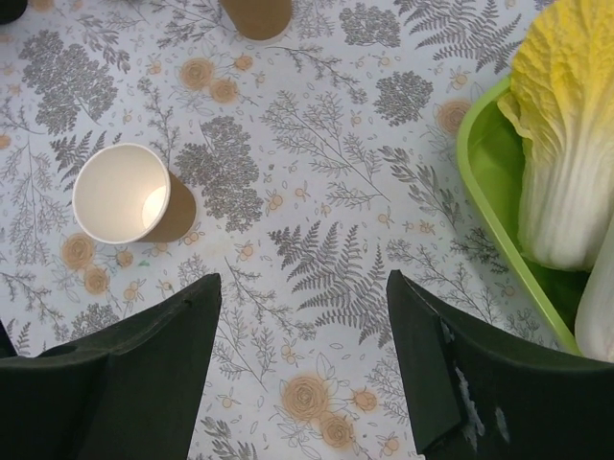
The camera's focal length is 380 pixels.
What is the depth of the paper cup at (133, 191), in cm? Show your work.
True span: about 9.1 cm
Endpoints: (133, 144), (133, 241)
Span in the image = 241 - 144 = 97 px
Distance from the camera = focal length * true span / span in the image = 380 * 9.1 / 97 = 35.6 cm
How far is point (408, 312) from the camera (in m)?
0.121
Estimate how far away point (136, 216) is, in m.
0.392
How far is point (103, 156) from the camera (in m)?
0.325
